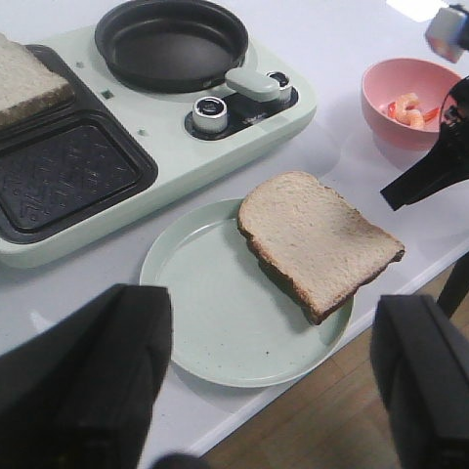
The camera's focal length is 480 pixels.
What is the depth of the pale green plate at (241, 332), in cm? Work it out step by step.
True size ≈ 17.4 cm
Opposite edges: (159, 237), (308, 371)
Apparent size = sqrt((308 - 159)^2 + (371 - 237)^2) = 200 px
Depth = focal length * true size / apparent size = 480 * 17.4 / 200 = 41.8 cm
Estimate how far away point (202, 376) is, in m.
0.36
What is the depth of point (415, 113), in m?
0.58
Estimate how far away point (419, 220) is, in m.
0.51
